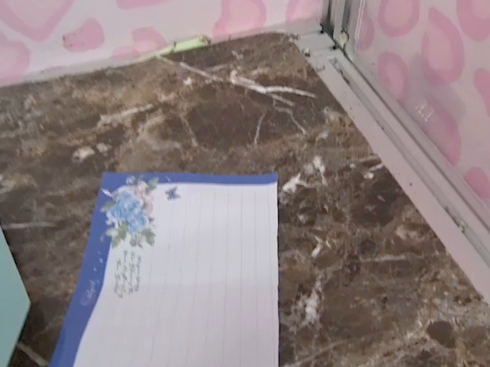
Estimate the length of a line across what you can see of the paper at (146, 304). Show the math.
Actual span ≈ 12.0 cm
Opposite edges: (71, 303), (277, 306)
Span in the image = √((277 - 71)² + (306 - 303)²) = 206 px
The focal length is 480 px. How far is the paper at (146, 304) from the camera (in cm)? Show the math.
Depth = focal length · actual span / span in the image = 480 · 12.0 / 206 = 28.0 cm
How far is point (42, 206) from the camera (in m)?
0.33
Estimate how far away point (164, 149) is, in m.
0.37
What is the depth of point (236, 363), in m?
0.26
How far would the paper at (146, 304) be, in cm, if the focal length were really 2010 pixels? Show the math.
Depth = focal length · actual span / span in the image = 2010 · 12.0 / 206 = 117.1 cm
